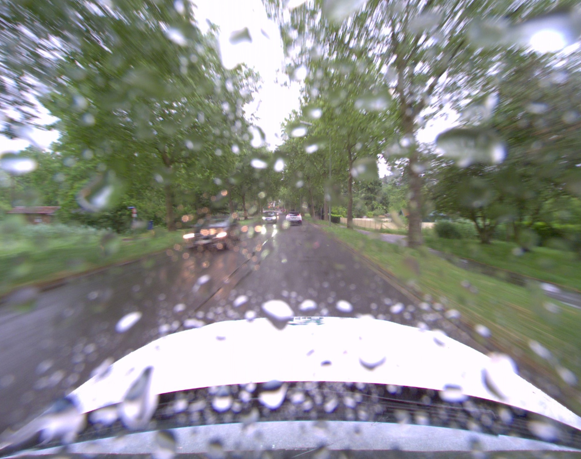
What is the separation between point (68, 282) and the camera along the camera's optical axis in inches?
271

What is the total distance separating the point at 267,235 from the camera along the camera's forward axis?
18.2 m

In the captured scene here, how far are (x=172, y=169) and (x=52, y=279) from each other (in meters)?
20.3

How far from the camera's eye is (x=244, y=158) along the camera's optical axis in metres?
38.6

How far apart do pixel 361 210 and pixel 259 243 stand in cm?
6039

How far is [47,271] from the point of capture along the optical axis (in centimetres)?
664

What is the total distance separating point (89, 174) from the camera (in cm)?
3622

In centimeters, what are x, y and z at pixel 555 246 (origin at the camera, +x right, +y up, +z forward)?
(2012, -123, 2093)

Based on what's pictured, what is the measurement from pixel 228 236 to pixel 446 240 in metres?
19.5

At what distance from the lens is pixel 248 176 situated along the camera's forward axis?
4098 cm

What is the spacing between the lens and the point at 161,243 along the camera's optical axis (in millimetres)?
12846

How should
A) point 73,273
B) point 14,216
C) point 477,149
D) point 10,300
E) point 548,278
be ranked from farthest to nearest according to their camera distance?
point 14,216
point 477,149
point 548,278
point 73,273
point 10,300

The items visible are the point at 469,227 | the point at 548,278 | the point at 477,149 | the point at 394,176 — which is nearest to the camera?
the point at 548,278

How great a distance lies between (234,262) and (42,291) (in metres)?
4.42

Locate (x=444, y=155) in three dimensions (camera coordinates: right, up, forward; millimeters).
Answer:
(8388, 3997, 14862)

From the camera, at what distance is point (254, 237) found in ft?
57.5

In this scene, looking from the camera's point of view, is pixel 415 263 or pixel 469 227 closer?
pixel 415 263

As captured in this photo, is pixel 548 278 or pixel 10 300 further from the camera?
pixel 548 278

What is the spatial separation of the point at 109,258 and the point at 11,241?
1891 centimetres

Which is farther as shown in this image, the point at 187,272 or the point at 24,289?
the point at 187,272

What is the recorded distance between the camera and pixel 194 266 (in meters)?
11.8

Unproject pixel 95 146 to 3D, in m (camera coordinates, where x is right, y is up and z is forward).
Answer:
(-12.19, 5.16, 17.54)

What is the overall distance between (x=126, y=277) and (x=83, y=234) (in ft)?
72.7
